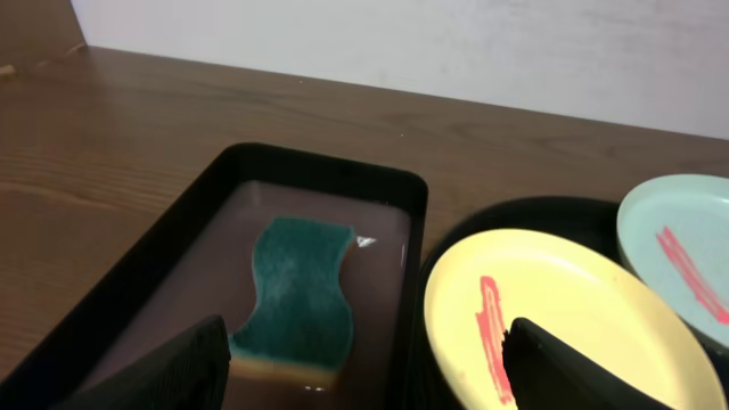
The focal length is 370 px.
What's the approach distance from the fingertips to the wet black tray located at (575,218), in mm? 246 mm.
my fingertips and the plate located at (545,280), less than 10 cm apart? No.
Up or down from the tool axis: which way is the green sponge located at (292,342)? Down.
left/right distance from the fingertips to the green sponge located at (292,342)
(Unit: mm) Left: 42 mm.
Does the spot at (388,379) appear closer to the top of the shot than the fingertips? No.
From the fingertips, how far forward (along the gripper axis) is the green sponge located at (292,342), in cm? 8.4 cm.
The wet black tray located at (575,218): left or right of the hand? Right.
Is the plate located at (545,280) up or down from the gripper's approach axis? Down.
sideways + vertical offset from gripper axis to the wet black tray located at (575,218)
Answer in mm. Right: 203 mm and down: 96 mm.
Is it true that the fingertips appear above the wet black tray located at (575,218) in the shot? No.
